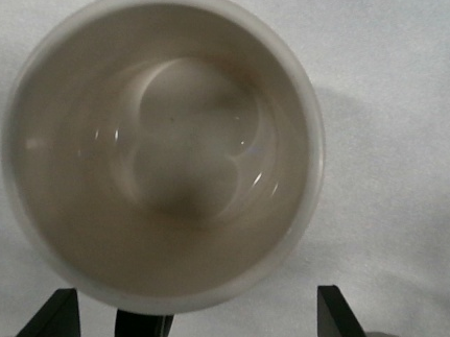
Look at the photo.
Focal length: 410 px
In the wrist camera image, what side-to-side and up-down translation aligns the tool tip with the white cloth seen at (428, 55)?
4.3 inches to the right, 3.9 inches up
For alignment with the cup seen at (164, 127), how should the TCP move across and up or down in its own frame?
0.8 inches to the left, 2.5 inches up
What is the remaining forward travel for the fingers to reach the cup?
approx. 1.7 inches
